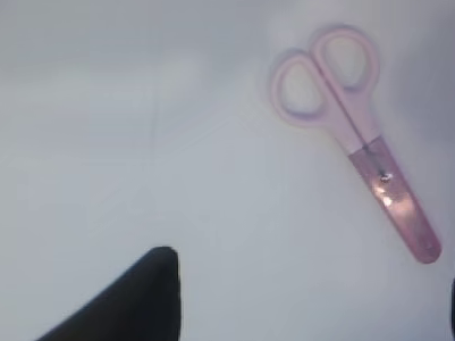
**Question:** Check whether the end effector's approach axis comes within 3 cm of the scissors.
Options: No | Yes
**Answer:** Yes

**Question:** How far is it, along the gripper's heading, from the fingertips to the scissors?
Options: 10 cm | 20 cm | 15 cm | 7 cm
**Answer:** 15 cm

